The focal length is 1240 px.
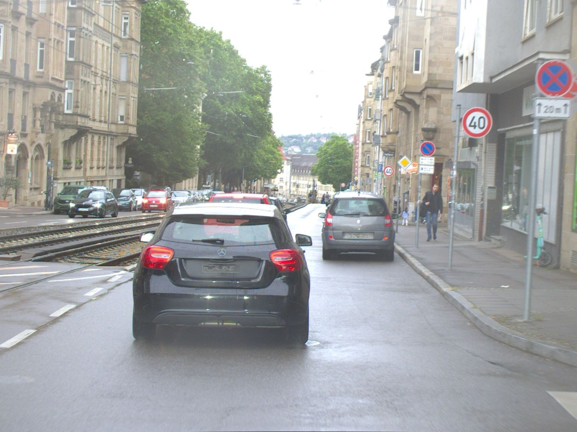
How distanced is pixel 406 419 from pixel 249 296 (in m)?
3.32

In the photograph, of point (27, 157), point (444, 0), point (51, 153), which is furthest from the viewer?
point (51, 153)

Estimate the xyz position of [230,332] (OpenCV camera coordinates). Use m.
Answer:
(-0.55, 1.10, 11.80)

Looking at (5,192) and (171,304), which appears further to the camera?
(5,192)

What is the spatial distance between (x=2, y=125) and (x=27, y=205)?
7.87 meters

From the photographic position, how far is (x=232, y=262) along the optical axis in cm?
1165

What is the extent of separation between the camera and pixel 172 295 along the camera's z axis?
38.1 ft

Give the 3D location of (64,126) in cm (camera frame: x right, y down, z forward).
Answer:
(-1420, -563, 7826)

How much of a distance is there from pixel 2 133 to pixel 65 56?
35.4ft

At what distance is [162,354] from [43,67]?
209 ft

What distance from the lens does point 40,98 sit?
7299cm

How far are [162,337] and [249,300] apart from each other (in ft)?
3.56

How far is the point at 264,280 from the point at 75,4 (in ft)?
223

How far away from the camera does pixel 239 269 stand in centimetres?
1165

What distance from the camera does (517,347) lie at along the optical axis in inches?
493

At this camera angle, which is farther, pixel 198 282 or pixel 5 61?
pixel 5 61

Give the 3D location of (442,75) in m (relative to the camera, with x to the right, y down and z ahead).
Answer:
(8.13, -7.39, 65.13)

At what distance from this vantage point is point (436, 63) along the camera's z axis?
227 feet

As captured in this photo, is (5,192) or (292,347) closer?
(292,347)

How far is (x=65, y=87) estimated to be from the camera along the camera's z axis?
7416 cm

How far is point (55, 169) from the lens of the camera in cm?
7828

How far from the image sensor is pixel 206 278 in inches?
459

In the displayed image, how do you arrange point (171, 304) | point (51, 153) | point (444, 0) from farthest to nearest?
1. point (51, 153)
2. point (444, 0)
3. point (171, 304)
